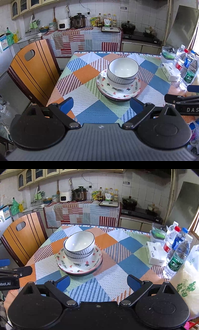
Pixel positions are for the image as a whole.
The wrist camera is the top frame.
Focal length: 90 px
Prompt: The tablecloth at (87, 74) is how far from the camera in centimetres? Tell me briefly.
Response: Roughly 51.1 cm.

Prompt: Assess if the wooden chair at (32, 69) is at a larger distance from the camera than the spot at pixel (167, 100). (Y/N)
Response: Y

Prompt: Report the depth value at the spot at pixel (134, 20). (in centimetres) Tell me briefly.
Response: Roughly 144.4 cm from the viewpoint.

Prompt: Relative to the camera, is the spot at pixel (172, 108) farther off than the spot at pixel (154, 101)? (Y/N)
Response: N

